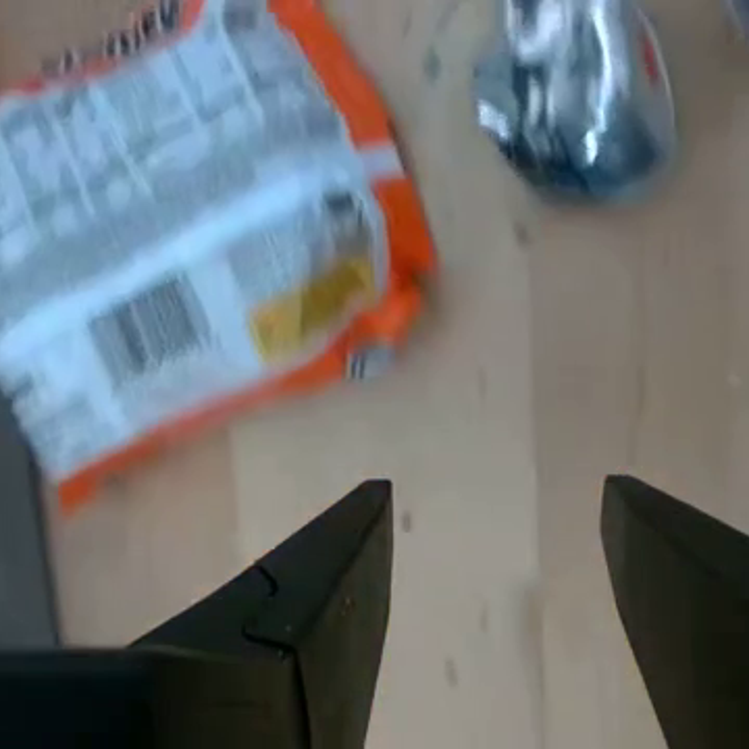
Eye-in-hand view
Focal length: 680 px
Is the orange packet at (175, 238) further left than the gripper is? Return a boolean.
True
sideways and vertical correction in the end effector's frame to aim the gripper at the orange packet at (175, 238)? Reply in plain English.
To center the orange packet at (175, 238) on the tool axis, the gripper moves 0.074 metres to the left and 0.032 metres up.
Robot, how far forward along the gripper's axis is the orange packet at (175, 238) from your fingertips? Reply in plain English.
The forward offset of the orange packet at (175, 238) from the gripper's fingertips along the gripper's axis is 0.074 metres.
